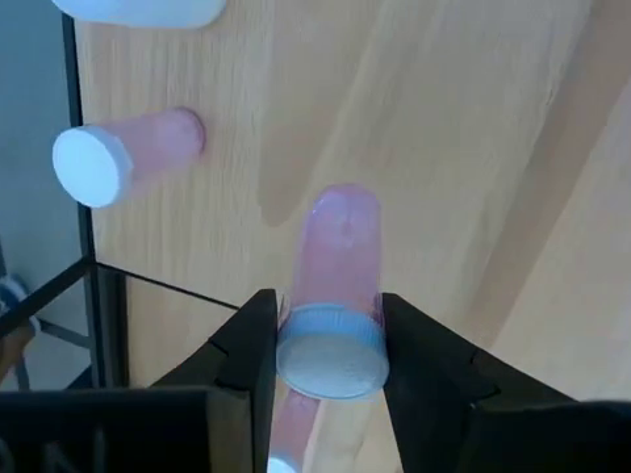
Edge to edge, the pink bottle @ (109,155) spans 2.4 cm.
